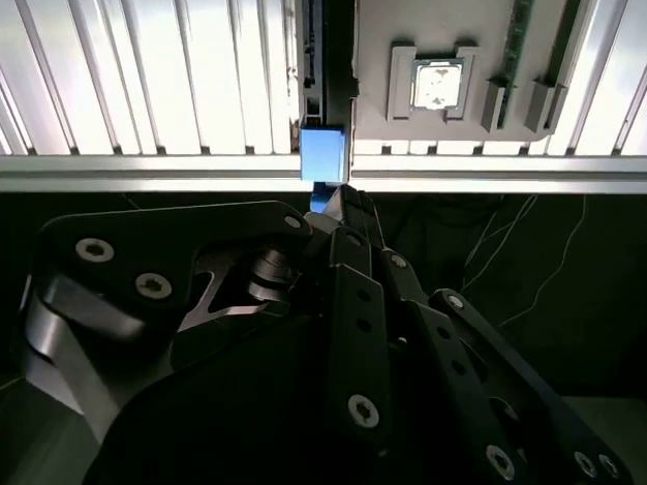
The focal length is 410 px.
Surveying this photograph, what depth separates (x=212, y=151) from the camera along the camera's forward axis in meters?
0.361

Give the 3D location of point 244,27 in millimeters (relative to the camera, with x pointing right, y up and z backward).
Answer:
(-60, 163, -307)

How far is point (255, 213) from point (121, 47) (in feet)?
0.940

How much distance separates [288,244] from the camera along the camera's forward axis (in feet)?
0.366

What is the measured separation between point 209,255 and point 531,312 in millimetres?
1750

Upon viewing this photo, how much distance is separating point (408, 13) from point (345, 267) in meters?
0.260

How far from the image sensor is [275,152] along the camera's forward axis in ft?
1.190

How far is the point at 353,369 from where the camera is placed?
72 mm

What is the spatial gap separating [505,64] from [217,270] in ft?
0.965

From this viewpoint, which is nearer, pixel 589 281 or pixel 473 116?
pixel 473 116

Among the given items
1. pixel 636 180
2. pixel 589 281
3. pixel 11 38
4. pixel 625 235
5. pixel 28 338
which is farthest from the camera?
pixel 589 281

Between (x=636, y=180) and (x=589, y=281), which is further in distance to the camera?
(x=589, y=281)

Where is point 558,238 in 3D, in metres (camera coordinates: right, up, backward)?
(0.813, 0.014, -1.405)

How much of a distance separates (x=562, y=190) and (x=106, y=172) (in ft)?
1.382

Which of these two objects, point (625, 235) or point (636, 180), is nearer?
point (636, 180)

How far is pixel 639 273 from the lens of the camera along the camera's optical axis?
4.897 feet

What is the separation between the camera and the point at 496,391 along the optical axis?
10.3 cm

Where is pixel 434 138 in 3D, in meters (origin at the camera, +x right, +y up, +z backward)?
(0.093, 0.087, -0.341)

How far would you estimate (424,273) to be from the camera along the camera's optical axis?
147.8cm

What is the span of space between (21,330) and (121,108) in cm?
31.4

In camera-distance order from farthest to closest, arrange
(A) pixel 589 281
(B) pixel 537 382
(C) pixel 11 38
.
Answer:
(A) pixel 589 281
(C) pixel 11 38
(B) pixel 537 382

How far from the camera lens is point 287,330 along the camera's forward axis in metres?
0.086

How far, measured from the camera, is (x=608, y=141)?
347 mm
